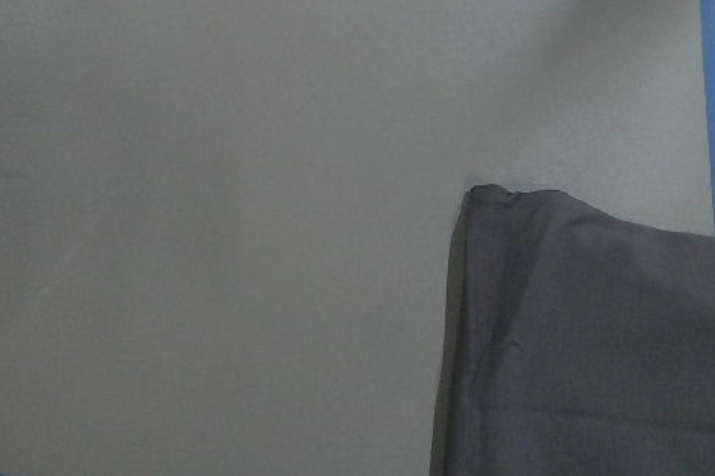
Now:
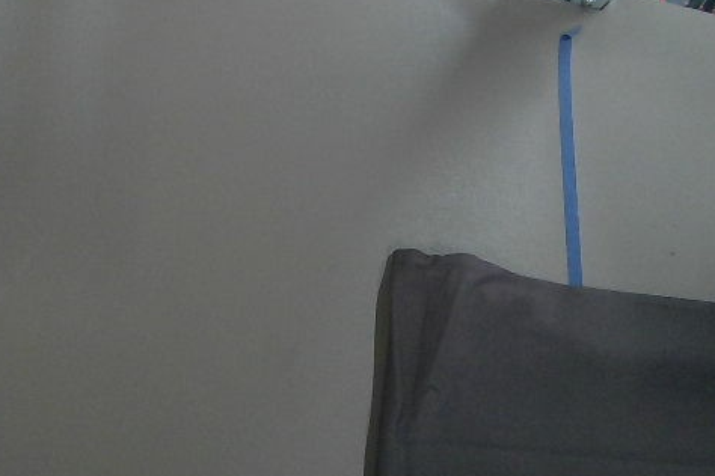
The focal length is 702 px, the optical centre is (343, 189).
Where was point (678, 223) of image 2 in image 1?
out of view
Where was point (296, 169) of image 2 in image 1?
[398, 116]
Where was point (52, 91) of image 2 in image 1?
[126, 24]
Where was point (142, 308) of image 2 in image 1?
[227, 270]
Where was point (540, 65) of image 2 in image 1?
[679, 0]
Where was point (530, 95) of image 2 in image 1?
[667, 35]
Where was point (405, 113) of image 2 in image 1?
[522, 54]
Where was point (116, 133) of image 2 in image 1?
[197, 72]
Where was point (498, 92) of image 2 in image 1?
[630, 31]
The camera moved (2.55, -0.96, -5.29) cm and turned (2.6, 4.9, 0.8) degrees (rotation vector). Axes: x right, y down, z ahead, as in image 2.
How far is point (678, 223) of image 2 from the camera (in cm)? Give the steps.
Match in image 1: out of view, so can't triangulate
Depth ≈ 47.8 cm
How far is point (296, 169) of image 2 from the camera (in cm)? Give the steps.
Match in image 1: (398, 116)
Lens distortion: small
With the camera's turn undone = (398, 116) rotated by (-2.6, -4.9, -0.8) degrees = (337, 148)
Shift in x = 337 - 296 = 41 px
Pixels from centre = 337 - 343 = -6 px
Depth = (focal length × move right - pixels from centre × move ahead) / shift = (702 × 2.55 - (-6) × (-5.29)) / 41 = (1790.1 - 31.74) / 41 = 1758.36 / 41 = 42.9 cm
